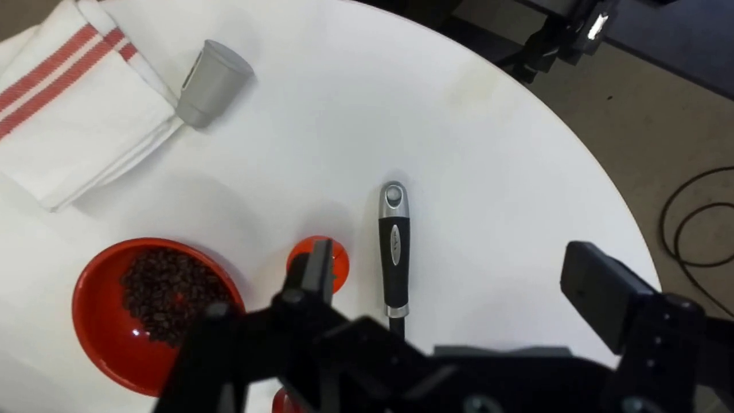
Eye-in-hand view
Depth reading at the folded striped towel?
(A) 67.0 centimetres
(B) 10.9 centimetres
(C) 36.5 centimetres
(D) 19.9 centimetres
C
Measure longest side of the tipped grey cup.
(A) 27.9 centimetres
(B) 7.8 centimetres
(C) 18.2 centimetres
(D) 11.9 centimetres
B
